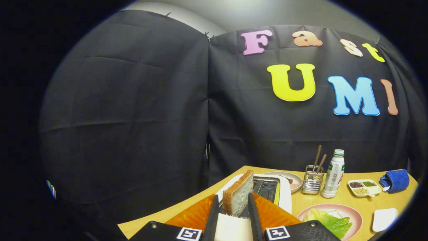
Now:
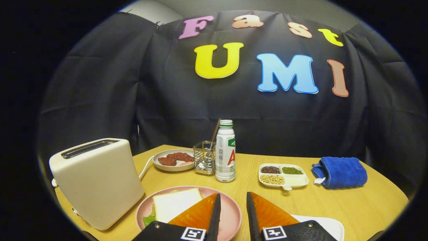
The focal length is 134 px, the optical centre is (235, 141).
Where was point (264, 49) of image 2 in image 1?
[332, 71]
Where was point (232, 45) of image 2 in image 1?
[304, 66]
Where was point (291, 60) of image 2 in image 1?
[356, 83]
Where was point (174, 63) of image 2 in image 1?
[249, 83]
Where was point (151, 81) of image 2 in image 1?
[225, 100]
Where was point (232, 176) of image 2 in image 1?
[336, 192]
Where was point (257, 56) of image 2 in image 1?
[328, 79]
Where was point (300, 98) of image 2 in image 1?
[367, 120]
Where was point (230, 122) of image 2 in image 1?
[342, 150]
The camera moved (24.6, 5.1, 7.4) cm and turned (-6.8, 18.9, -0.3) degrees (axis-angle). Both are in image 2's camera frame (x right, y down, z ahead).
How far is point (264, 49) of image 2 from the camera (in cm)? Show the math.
In image 1: (332, 71)
Lens distortion: too large to triangulate
Estimated depth ≈ 62.4 cm
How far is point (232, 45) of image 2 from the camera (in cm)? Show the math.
In image 1: (304, 66)
Lens distortion: too large to triangulate
Estimated depth ≈ 64.7 cm
